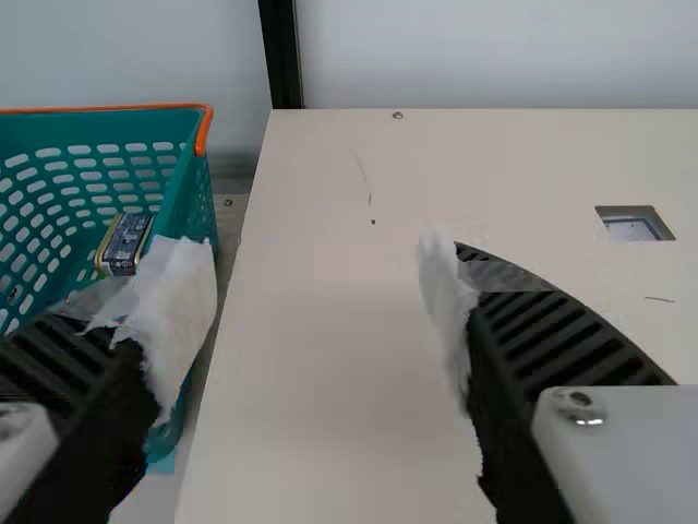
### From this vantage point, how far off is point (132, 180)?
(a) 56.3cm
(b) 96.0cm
a

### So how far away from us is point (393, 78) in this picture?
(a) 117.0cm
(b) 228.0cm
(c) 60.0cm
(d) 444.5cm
c

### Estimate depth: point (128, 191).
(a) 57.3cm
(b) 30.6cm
a

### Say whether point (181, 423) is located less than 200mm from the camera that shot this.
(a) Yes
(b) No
b

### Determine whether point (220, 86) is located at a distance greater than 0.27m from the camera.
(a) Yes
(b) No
a

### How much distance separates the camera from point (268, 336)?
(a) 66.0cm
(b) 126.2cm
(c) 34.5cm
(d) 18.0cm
c

